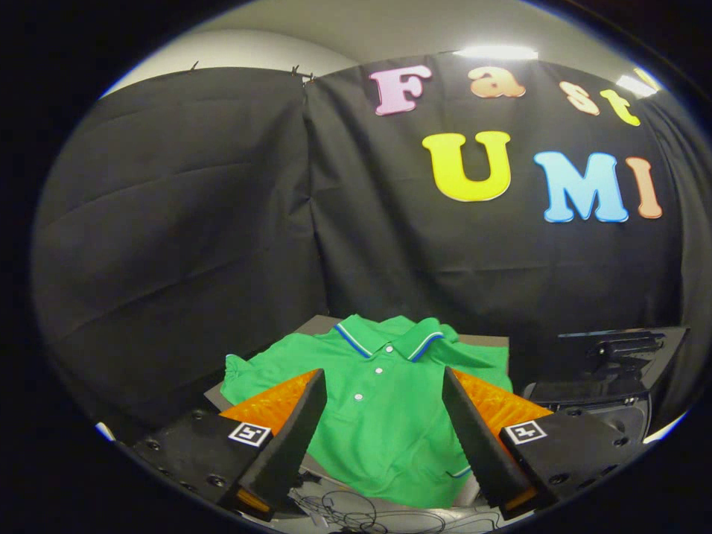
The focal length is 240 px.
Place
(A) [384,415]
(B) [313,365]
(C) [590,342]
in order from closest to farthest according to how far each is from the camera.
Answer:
(A) [384,415] → (B) [313,365] → (C) [590,342]

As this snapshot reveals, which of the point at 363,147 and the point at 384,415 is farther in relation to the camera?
the point at 363,147

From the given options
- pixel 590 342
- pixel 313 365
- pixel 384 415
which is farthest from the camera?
pixel 590 342

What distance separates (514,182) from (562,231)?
0.853ft

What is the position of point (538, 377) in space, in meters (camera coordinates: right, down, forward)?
(0.765, 0.548, 0.719)

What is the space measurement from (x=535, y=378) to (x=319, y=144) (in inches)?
55.54

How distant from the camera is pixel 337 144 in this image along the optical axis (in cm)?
80.1

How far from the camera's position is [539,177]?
0.596 metres

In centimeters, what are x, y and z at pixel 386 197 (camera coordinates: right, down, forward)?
(10.5, -28.6, 83.9)

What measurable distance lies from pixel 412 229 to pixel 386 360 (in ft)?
2.056

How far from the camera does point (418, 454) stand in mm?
149

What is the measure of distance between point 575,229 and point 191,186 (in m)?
1.227

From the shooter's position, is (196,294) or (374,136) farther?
(374,136)

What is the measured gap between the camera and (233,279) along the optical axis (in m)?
0.702

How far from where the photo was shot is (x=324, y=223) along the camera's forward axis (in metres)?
0.887

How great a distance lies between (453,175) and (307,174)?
526 millimetres

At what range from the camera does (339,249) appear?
35.61 inches

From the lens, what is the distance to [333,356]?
33.2cm

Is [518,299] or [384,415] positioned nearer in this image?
[384,415]

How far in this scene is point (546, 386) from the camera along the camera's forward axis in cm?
33.3

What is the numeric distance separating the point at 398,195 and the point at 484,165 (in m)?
0.331

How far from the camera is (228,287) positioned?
0.692 meters

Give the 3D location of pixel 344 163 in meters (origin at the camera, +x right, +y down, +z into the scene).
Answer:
(-0.052, -0.431, 0.815)
